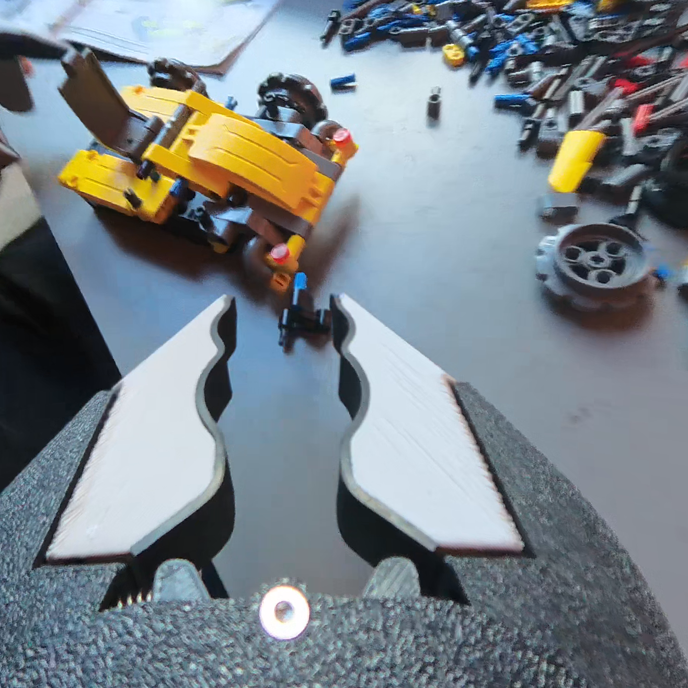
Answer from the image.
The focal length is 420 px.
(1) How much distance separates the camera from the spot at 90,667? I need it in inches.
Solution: 1.7 inches
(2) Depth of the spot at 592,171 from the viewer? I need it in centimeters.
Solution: 20.7 centimeters
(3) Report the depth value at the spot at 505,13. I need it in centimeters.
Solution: 25.8 centimeters
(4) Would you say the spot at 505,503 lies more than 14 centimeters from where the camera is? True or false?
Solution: False
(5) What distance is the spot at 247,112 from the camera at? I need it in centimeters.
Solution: 25.8 centimeters
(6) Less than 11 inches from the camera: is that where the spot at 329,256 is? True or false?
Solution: True
